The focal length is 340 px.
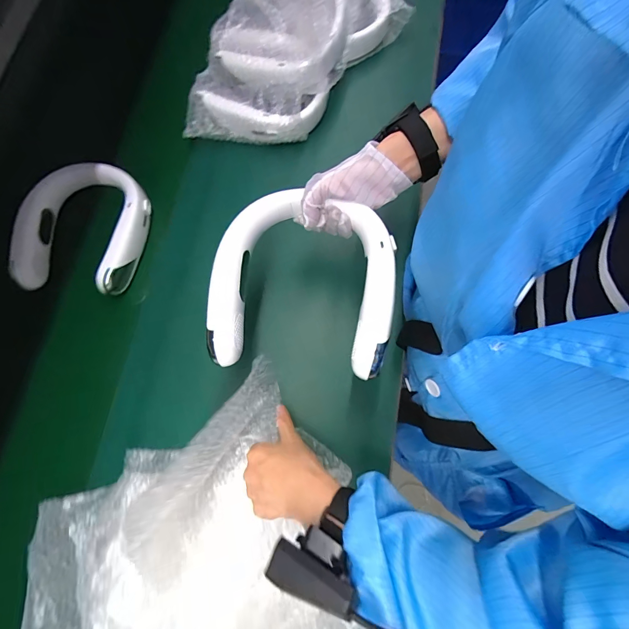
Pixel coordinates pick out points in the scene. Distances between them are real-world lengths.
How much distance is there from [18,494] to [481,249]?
778 mm

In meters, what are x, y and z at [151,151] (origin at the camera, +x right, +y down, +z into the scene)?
(-0.417, -0.419, 0.867)

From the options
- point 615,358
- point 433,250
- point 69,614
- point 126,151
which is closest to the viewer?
point 615,358

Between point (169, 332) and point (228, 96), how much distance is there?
0.394 metres

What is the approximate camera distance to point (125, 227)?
485 millimetres

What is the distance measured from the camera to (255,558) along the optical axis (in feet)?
1.225

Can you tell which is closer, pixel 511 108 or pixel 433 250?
pixel 511 108

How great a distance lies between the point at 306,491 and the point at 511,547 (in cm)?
16.3

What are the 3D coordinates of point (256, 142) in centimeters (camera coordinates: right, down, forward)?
(-9.7, -28.7, 56.3)

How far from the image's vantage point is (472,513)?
41.0cm

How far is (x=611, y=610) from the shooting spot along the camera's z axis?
16.5cm

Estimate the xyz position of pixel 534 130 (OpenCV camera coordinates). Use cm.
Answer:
(12.5, -10.5, 19.2)

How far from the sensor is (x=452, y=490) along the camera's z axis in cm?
41.4

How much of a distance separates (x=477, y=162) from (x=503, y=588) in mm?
277

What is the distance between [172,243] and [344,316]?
31.1 cm

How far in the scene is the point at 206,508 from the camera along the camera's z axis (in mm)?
382

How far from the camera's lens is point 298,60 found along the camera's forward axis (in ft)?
1.708

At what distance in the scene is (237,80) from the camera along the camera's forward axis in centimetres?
55.8

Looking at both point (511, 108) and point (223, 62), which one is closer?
point (511, 108)

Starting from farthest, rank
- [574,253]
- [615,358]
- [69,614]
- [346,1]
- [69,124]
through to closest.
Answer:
[69,124]
[346,1]
[69,614]
[574,253]
[615,358]

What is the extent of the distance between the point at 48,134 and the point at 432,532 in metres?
1.024

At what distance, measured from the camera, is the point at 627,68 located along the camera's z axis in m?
0.141

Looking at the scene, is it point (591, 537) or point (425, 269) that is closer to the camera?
point (591, 537)
